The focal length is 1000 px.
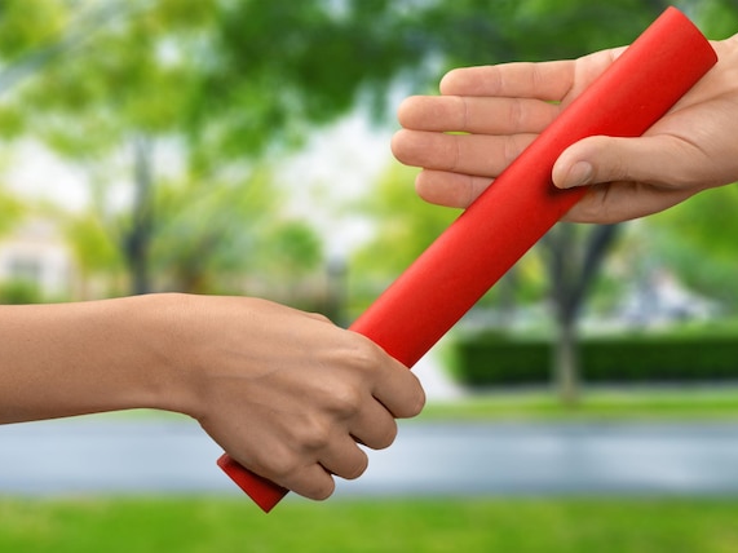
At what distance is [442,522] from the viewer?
26.0 ft

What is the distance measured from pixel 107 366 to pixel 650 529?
6.93m

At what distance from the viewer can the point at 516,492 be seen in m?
9.49

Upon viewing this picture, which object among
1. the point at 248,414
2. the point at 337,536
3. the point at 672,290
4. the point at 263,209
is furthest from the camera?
the point at 672,290

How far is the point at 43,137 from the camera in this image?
62.1 ft

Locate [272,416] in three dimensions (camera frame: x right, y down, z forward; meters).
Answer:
(-0.13, 0.20, 1.39)

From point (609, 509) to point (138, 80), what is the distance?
824 cm

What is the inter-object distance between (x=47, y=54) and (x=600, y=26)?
7.19 meters

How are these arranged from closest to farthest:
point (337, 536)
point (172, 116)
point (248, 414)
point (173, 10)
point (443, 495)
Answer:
1. point (248, 414)
2. point (337, 536)
3. point (443, 495)
4. point (173, 10)
5. point (172, 116)

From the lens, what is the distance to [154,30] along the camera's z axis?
12.1 metres

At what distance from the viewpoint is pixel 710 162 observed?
172 cm

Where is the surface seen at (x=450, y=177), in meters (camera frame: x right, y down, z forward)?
(0.15, -0.18, 1.80)

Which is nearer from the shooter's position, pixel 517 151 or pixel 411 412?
pixel 411 412

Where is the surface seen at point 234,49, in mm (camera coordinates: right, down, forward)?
(-1061, -1791, 7875)

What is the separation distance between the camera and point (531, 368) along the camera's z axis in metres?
17.9

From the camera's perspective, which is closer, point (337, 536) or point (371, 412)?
point (371, 412)

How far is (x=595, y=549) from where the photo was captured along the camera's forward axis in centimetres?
701

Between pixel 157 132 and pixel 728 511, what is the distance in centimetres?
1243

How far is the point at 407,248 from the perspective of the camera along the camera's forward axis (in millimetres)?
28102

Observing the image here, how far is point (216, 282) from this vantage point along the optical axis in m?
33.3

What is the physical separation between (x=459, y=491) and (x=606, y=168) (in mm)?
8509

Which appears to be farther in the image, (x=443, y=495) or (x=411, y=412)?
(x=443, y=495)

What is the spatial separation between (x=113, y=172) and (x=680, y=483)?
50.2 ft
